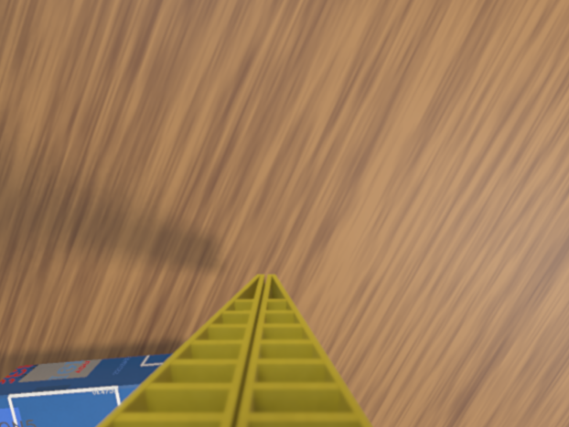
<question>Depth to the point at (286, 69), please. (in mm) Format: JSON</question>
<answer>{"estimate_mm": 131}</answer>
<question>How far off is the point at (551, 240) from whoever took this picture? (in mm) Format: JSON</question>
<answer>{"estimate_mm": 143}</answer>
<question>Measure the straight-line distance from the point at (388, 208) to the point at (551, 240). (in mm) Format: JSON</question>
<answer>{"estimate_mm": 77}</answer>
